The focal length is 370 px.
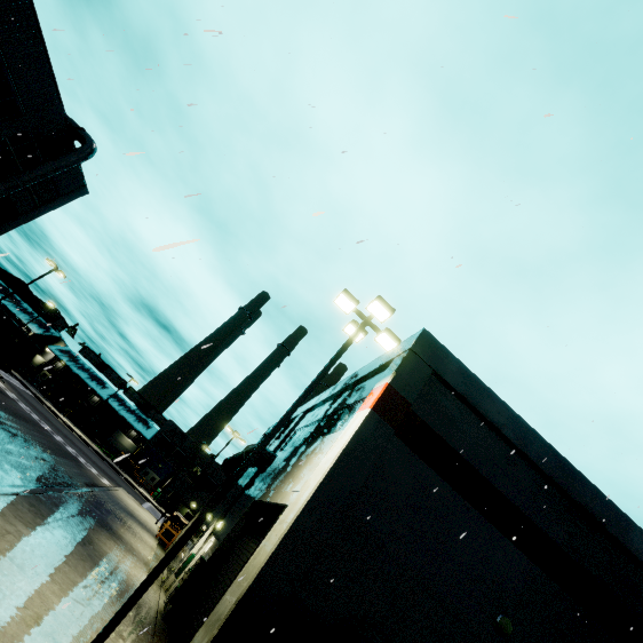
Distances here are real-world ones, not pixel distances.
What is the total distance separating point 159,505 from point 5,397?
31797 mm

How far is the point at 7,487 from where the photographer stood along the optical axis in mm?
11175

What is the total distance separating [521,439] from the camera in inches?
451

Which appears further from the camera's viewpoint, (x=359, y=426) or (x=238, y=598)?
(x=359, y=426)

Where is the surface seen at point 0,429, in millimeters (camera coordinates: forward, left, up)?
(18495, 15789, -5399)

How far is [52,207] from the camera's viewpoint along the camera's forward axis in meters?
31.3

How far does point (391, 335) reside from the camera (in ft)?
37.1

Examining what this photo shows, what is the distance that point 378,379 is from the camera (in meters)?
13.0

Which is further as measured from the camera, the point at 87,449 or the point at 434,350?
the point at 87,449

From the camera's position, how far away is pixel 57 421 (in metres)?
45.0

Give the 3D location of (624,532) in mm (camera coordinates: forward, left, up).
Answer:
(11418, -9699, -6754)

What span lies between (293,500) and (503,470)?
6.46m

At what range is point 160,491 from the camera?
53.7 metres

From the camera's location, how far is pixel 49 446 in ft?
83.4

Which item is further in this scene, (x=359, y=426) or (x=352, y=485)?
(x=359, y=426)

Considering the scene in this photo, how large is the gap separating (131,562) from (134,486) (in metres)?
39.9

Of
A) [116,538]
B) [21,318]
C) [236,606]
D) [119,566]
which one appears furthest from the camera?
[21,318]

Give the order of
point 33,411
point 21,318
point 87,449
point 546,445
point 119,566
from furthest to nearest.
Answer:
point 21,318
point 87,449
point 33,411
point 119,566
point 546,445

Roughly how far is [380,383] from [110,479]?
36.5 meters

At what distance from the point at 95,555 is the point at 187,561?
15.5 feet

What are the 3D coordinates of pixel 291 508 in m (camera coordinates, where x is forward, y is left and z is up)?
(9.13, 0.71, -4.68)

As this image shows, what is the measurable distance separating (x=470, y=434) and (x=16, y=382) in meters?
54.7

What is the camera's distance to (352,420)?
1064 cm
